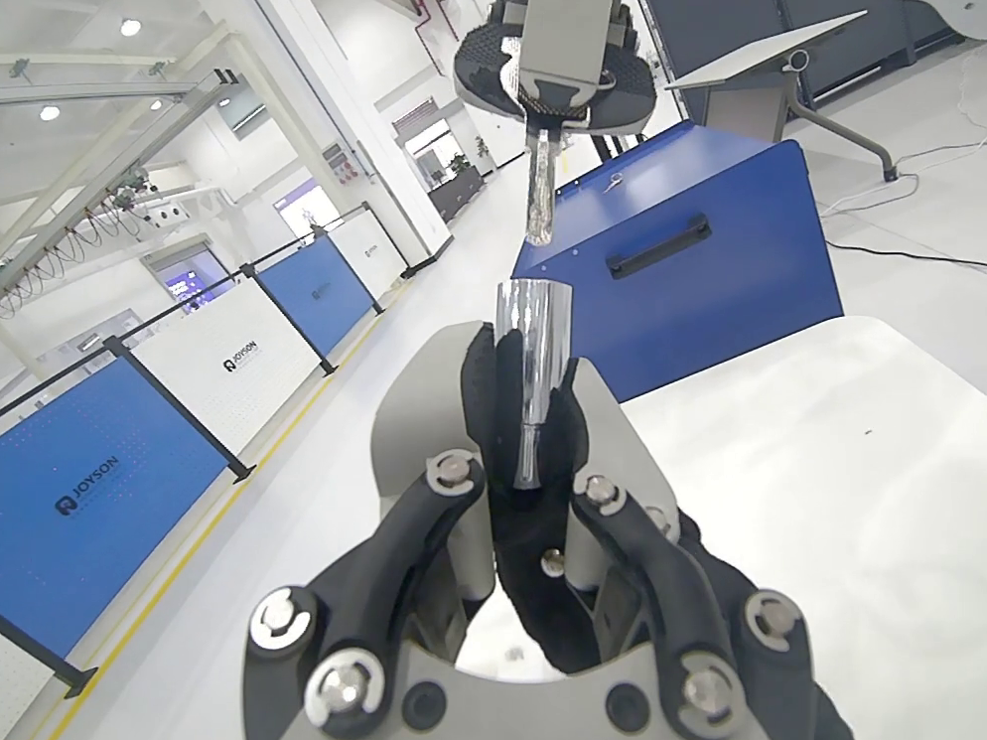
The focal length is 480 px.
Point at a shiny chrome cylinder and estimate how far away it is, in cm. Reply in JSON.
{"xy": [531, 307], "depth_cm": 12.1}
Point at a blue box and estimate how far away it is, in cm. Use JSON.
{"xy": [690, 252], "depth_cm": 63.5}
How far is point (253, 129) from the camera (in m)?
5.64
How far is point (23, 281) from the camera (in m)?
4.59
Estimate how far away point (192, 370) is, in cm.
319.1
